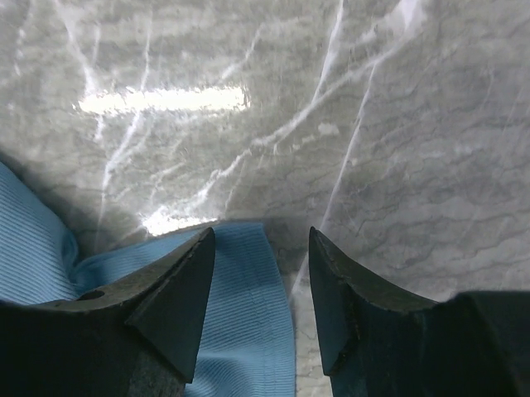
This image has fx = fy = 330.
The distance between the lens and the teal fabric @ (245, 360) is 16.7 cm.
The sideways correction needed to align the end effector with the teal fabric @ (245, 360) is 0.8 cm left.
